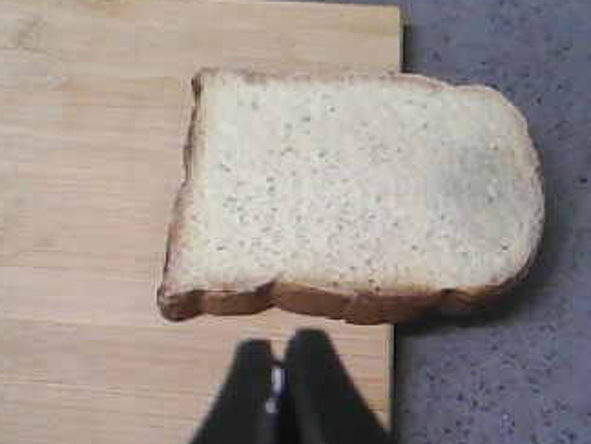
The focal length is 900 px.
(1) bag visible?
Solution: No.
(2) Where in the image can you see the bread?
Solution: <354, 187>
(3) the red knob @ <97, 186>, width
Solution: I don't see any red knob in this image.
